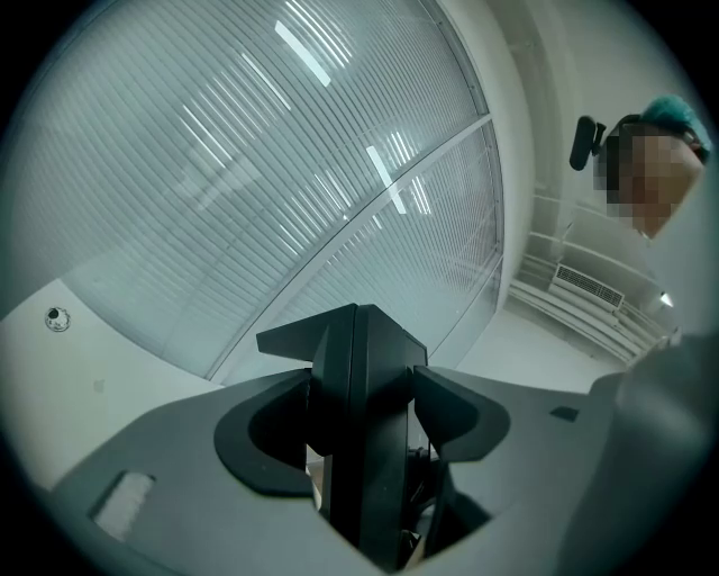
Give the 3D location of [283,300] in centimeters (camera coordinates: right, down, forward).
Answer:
(-19.3, 3.5, 40.2)

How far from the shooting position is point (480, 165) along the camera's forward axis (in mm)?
711

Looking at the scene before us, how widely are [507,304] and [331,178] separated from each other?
2.986 metres

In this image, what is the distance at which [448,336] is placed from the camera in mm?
1233

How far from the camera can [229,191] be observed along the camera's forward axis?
27.7 centimetres

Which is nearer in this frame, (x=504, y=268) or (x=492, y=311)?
(x=504, y=268)

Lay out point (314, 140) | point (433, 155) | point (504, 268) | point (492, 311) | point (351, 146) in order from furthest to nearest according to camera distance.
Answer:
point (492, 311) → point (504, 268) → point (433, 155) → point (351, 146) → point (314, 140)

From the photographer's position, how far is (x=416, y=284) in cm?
73.4

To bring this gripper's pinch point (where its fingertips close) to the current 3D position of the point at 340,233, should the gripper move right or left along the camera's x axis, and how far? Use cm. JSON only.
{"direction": "left", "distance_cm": 5.8}

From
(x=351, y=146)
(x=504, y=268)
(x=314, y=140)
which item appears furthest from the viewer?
(x=504, y=268)

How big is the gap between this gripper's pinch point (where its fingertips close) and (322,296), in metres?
0.418

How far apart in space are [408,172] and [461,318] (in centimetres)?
121.1

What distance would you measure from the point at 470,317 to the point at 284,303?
5.137ft

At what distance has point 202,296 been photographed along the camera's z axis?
320 millimetres

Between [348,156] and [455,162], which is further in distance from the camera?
[455,162]

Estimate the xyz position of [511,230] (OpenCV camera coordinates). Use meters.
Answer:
(1.436, -0.542, 1.256)

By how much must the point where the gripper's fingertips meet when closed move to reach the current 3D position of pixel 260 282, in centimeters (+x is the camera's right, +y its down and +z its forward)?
(-26.1, -6.3, 28.0)

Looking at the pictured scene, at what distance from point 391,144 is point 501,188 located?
3.540ft

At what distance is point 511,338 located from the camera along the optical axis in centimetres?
186.4

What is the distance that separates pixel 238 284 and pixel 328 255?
0.770ft

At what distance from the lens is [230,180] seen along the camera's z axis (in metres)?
0.269

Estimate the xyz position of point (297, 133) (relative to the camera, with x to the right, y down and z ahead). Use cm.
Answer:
(-14.3, -34.6, 29.0)

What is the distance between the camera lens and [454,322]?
1187 mm

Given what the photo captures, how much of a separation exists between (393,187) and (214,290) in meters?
0.544

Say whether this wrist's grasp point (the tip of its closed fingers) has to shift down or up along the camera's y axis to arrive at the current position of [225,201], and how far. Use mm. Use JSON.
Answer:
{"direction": "up", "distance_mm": 234}

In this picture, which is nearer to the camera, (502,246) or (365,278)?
(365,278)

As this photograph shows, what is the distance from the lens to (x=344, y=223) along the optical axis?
441mm
